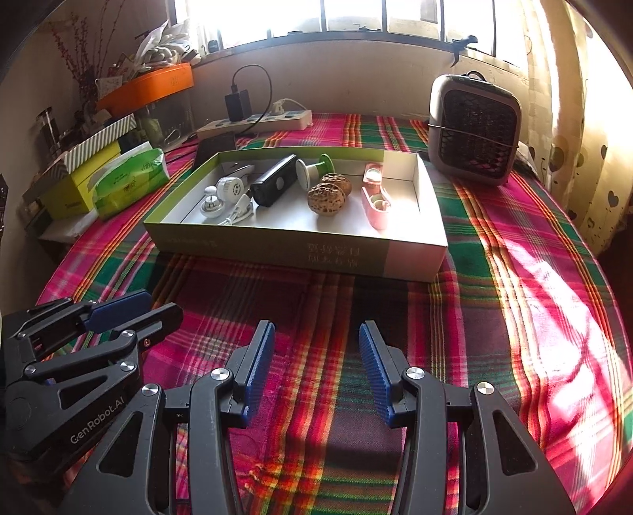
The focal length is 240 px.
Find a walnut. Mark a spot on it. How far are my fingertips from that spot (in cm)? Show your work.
Where the fingertips would meet: at (316, 333), depth ≈ 12.9 cm
Walnut: at (326, 199), depth ≈ 18.9 cm
Ahead = object depth - fingertip depth = 18.9 - 12.9 = 6.0 cm
Right of the fingertips ≈ 0.8 cm
Down from the fingertips ≈ -8.9 cm
Total distance = √(ahead² + right² + down²) = √(6.0² + 0.8² + (-8.9)²) = 10.8 cm
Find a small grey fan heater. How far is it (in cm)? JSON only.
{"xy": [475, 117], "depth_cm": 19.0}
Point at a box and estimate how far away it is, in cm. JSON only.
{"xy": [287, 235], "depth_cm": 15.0}
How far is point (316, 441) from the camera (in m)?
0.097
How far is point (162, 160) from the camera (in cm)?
28.8
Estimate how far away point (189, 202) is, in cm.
23.4
